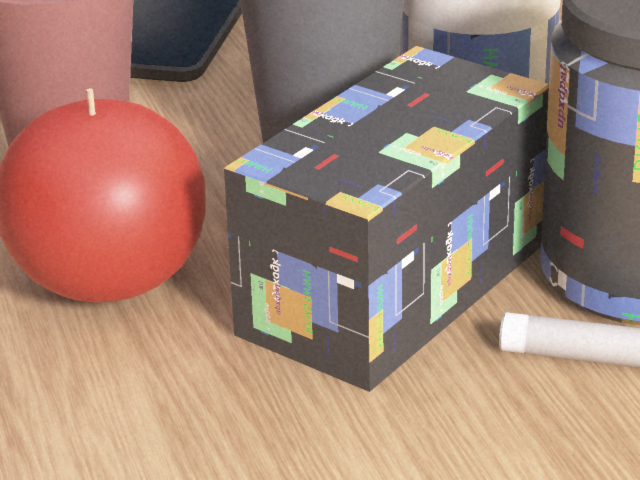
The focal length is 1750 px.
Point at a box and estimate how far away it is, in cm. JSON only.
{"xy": [386, 213], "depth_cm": 61.3}
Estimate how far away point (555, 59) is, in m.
0.648
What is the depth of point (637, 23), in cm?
62.0
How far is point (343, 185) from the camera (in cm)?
62.3
